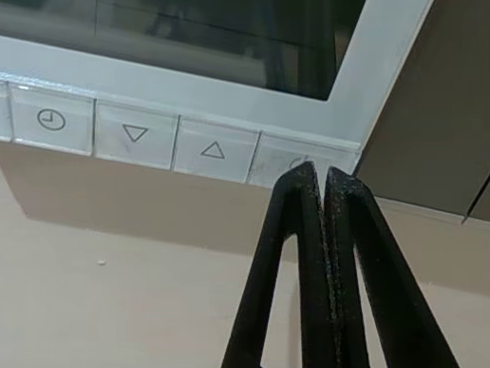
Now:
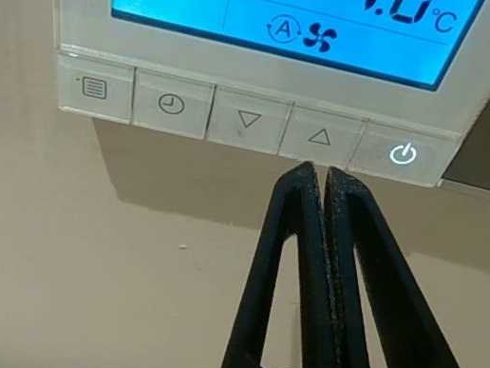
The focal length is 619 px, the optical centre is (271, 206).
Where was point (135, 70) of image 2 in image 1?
[7, 85]
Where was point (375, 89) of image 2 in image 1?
[264, 101]
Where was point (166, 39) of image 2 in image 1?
[35, 52]
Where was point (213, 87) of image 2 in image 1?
[92, 102]
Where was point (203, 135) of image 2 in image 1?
[90, 151]
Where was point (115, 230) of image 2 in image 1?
[27, 249]
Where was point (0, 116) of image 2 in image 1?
out of view
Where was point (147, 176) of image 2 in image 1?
[52, 192]
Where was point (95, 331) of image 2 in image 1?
[22, 351]
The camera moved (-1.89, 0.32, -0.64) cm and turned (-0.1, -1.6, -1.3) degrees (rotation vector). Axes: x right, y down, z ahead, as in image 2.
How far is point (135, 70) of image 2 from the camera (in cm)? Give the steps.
Match in image 1: (7, 85)
Lens distortion: small
Without the rotation = (7, 85) rotated by (0.1, 1.6, 1.3) degrees = (30, 80)
Parallax in x = 30 − 135 = -105 px
Pixels from centre = 30 − 271 = -241 px
Depth = (focal length × move right − pixels from centre × move ahead) ÷ parallax = (619 × (-1.89) − (-241) × (-0.64)) ÷ (-105) = (-1169.91 − 154.24) ÷ (-105) = -1324.15 ÷ (-105) = 12.6 cm
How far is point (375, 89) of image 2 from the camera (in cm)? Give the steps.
Match in image 1: (264, 101)
Lens distortion: small
Without the rotation = (264, 101) rotated by (0.1, 1.6, 1.3) degrees = (284, 100)
Parallax in x = 284 − 375 = -91 px
Pixels from centre = 284 − 271 = 13 px
Depth = (focal length × move right − pixels from centre × move ahead) ÷ parallax = (619 × (-1.89) − 13 × (-0.64)) ÷ (-91) = (-1169.91 − (-8.32)) ÷ (-91) = -1161.59 ÷ (-91) = 12.8 cm
